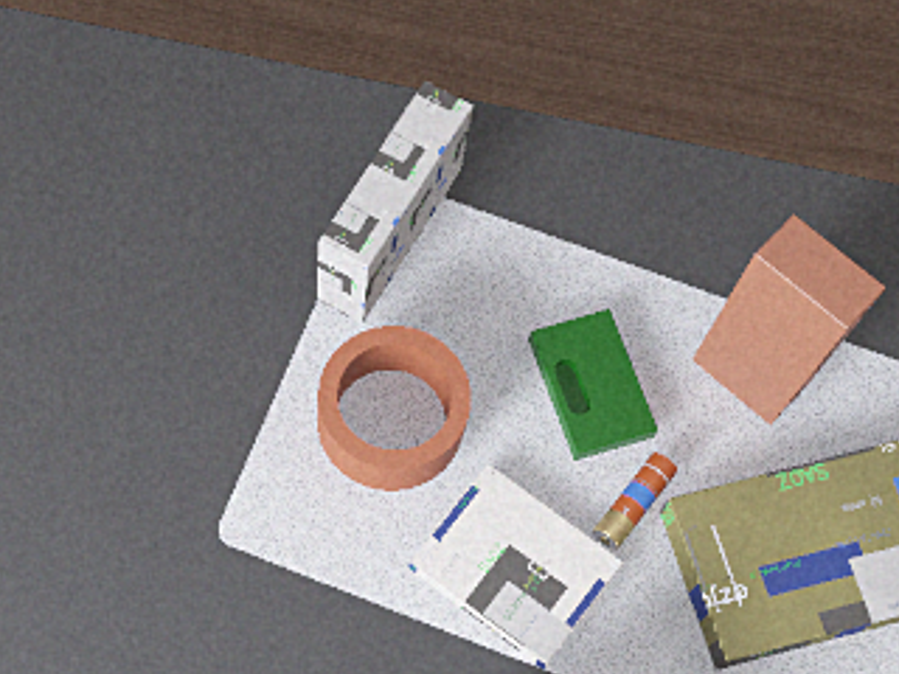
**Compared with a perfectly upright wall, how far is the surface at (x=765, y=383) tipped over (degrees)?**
0 deg

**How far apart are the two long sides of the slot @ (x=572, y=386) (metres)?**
0.016 meters

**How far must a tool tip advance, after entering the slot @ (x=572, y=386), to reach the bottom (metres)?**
0.010 meters

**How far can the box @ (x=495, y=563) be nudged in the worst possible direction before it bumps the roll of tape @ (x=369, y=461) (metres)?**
0.022 meters

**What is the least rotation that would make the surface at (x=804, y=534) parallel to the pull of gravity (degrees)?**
90 deg

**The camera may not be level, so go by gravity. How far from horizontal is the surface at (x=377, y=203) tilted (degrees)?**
0 deg

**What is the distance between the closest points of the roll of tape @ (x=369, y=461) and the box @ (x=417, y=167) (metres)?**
0.024 meters

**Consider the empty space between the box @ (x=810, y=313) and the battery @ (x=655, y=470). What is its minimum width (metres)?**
0.074 meters

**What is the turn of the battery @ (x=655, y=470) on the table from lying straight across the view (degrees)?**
53 deg

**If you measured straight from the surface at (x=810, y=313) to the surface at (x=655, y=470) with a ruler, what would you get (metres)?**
0.162 meters

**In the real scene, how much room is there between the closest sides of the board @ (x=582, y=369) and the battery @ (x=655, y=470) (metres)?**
0.013 meters

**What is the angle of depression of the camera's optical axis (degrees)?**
66 deg

